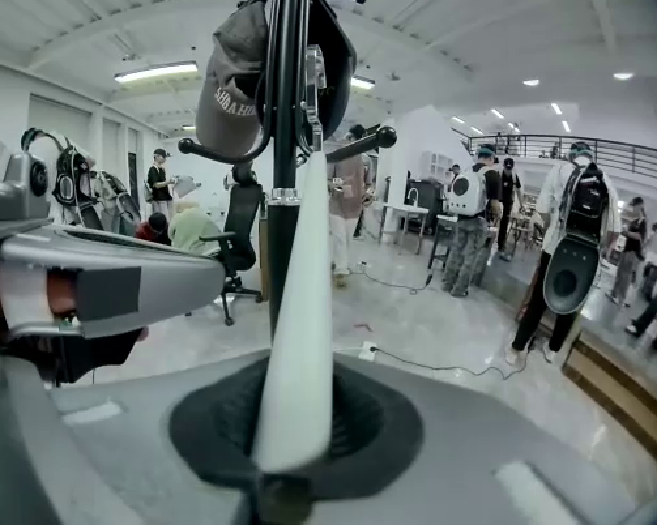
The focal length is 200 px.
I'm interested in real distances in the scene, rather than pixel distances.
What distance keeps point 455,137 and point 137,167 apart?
807.4 cm

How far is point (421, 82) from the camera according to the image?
92.79 inches

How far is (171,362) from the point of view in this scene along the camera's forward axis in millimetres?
955

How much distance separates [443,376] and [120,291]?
1.550 metres

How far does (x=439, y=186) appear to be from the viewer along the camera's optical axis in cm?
348.3

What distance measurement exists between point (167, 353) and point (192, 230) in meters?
0.944

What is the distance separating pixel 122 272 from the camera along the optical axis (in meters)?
0.048

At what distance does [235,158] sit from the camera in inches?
8.84

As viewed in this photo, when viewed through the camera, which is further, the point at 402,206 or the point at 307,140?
the point at 402,206

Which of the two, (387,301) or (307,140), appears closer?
(307,140)

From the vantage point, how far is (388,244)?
4.022 m

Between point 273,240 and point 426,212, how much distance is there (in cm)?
368.3

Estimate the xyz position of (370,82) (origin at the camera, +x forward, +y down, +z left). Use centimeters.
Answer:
(226.8, -260.4, -69.6)

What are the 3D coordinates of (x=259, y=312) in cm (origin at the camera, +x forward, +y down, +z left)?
(160.0, 43.8, 58.4)

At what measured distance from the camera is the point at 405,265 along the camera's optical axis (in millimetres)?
2964

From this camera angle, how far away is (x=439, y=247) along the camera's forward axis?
3116 millimetres

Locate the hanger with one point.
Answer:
[286,63]

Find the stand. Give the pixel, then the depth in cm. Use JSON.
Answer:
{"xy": [286, 180], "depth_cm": 25.0}

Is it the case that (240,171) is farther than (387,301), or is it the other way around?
(387,301)
